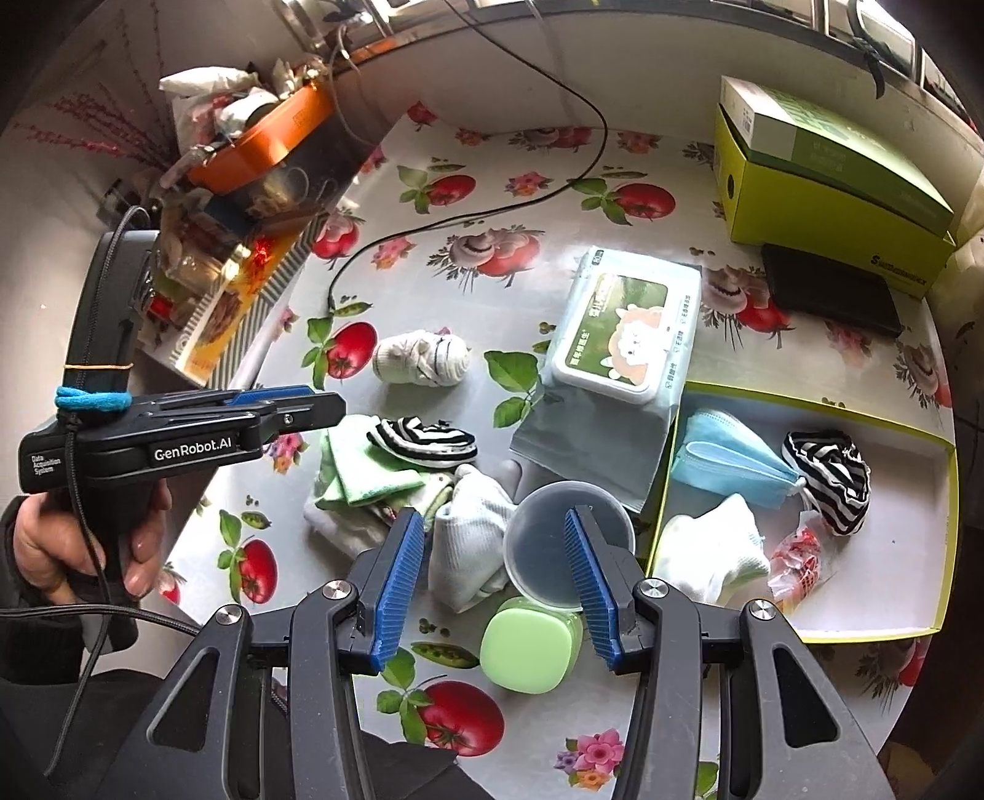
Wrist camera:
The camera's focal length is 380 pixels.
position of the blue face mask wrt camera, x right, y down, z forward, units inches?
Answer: (5.7, 0.9, 8.0)
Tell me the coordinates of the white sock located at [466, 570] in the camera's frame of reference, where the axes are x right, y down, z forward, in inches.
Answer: (-0.6, 3.6, 8.5)
